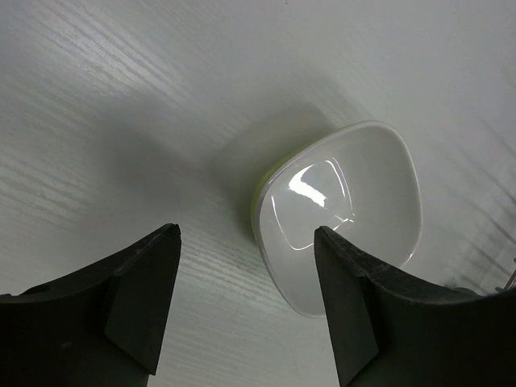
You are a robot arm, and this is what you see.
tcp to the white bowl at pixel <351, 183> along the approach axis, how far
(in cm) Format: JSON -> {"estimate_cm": 5.8}
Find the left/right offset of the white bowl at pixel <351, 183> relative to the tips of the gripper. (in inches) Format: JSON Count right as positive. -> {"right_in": 2.6}
